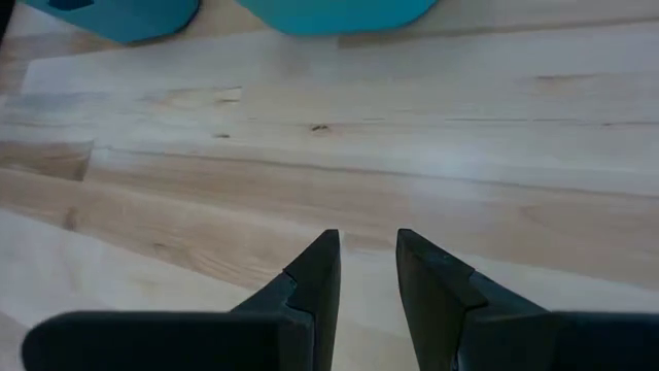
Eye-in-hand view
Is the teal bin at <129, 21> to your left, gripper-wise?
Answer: Yes
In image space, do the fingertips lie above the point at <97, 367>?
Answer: Yes
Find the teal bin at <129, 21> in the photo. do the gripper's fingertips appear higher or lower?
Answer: Lower
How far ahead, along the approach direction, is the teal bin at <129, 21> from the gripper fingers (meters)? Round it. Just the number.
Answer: 0.19
